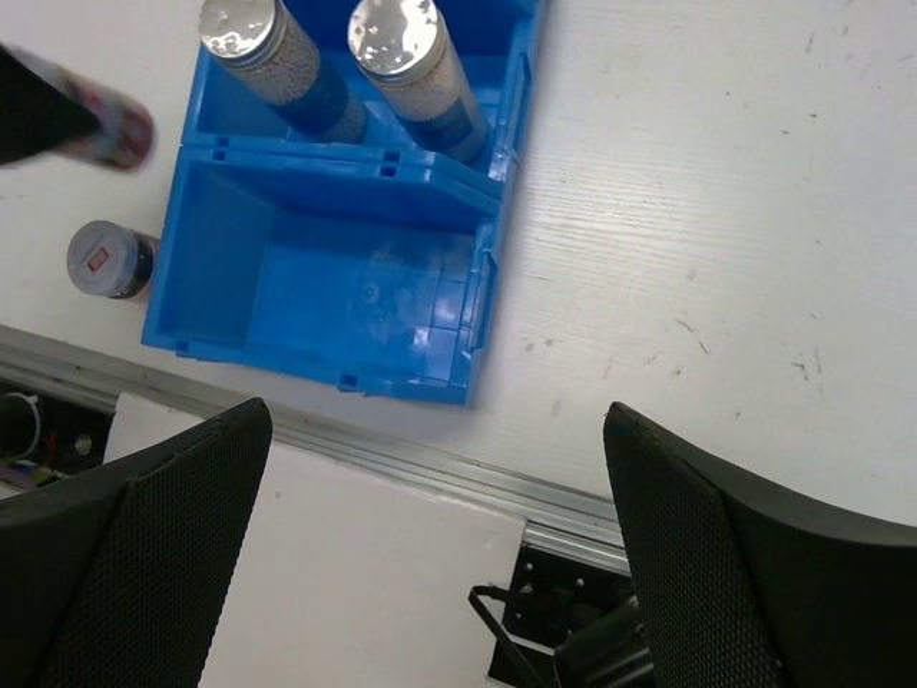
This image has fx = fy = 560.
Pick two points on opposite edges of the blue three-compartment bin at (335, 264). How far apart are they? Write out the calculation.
Real span ≈ 24.6 cm
Edge pixels: (180, 148), (508, 206)
Span in pixels = sqrt((508 - 180)^2 + (206 - 148)^2) = 333 px
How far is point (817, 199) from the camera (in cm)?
40.6
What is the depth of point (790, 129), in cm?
41.3
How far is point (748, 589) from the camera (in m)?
0.075
